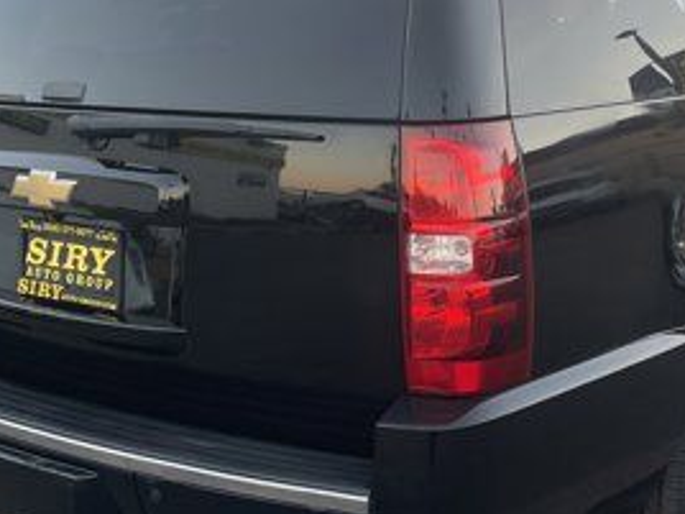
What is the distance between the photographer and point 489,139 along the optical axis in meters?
2.36

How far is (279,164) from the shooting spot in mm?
2463

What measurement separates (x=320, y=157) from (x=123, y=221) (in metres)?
0.47

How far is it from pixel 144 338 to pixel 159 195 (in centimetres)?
29

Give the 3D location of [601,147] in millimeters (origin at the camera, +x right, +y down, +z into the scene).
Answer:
(511, -216, 2584)

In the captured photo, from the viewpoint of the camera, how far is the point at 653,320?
8.99 feet

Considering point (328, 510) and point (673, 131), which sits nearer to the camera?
point (328, 510)

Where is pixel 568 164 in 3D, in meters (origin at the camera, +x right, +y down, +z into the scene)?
(0.43, -0.18, 2.50)

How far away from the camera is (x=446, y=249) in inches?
92.2

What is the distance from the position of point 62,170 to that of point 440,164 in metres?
0.84

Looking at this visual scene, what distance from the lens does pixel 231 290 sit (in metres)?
2.53

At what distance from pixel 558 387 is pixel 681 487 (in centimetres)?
59

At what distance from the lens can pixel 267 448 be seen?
2.56m

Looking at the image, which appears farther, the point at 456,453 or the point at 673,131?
the point at 673,131

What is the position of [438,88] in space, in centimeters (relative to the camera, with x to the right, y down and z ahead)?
(17, -30, 235)

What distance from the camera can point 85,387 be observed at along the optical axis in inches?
113

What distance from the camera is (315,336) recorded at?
2.46 m

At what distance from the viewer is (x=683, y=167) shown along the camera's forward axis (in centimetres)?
281

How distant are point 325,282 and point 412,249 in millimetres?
188

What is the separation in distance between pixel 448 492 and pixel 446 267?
0.39 m
